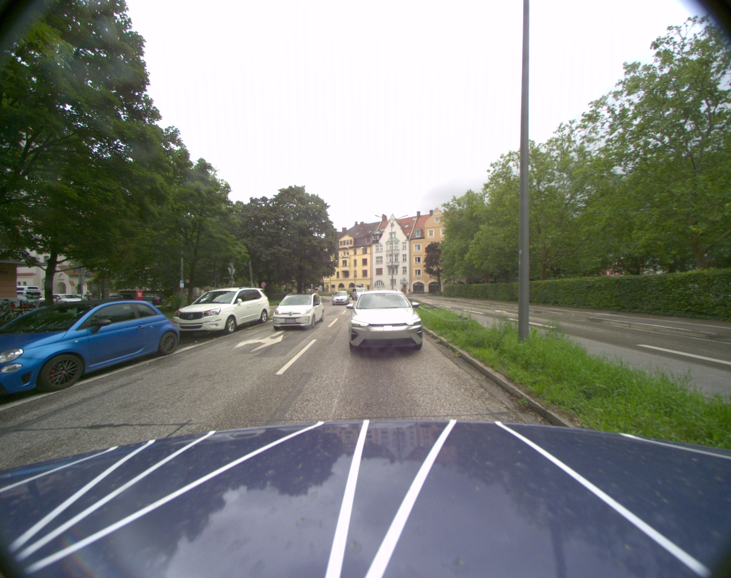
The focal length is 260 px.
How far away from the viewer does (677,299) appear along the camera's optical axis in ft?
36.3

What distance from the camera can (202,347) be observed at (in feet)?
26.8

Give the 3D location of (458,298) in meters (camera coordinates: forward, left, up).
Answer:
(34.41, -12.21, -0.86)

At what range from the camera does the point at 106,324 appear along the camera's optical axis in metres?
6.32

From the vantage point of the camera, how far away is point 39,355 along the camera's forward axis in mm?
4101

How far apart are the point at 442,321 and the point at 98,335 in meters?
8.51

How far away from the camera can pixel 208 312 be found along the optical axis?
9127 millimetres

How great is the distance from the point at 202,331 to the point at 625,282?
64.4 feet

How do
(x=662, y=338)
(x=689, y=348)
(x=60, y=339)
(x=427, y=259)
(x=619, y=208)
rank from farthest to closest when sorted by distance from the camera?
(x=427, y=259)
(x=619, y=208)
(x=662, y=338)
(x=689, y=348)
(x=60, y=339)

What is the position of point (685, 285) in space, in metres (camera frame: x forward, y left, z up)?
(10.82, -13.44, 0.27)

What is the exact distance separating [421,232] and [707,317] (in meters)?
64.6

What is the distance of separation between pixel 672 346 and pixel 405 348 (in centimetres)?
787

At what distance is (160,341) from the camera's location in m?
6.37

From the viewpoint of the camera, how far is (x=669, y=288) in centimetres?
1135

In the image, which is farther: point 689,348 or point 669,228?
point 669,228

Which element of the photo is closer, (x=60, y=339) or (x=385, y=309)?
(x=60, y=339)

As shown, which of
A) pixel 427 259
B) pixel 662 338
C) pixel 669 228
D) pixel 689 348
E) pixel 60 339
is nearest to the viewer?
pixel 60 339

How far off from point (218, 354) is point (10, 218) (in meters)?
10.5

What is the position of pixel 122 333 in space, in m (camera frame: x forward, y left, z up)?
(5.46, 5.19, -0.87)

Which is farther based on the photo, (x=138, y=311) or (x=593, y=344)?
(x=593, y=344)

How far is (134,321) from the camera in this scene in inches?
230

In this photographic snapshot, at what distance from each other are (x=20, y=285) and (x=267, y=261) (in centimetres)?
1854

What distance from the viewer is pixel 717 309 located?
990cm
